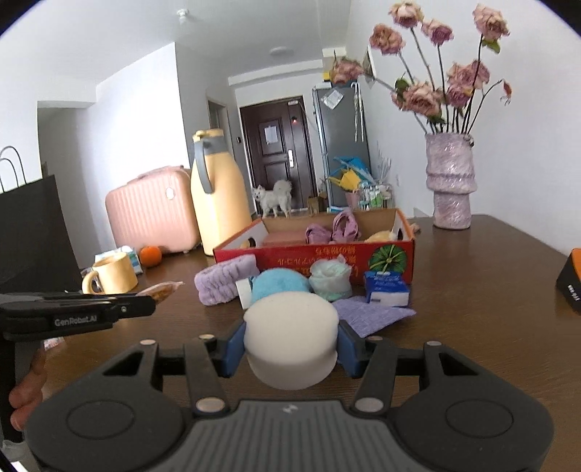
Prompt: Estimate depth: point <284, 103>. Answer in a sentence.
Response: It's 4.23 metres away.

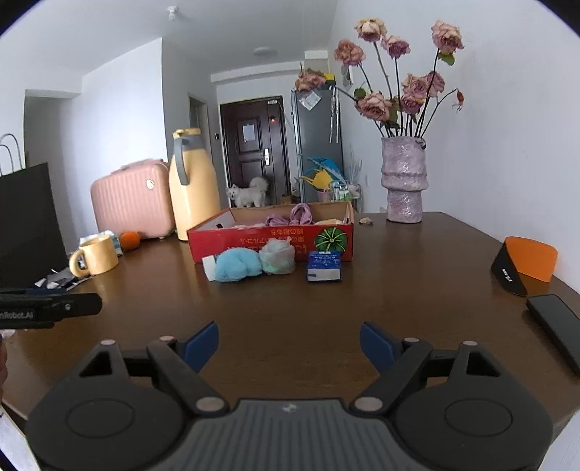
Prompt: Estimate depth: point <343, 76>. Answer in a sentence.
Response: It's 2.08 metres away.

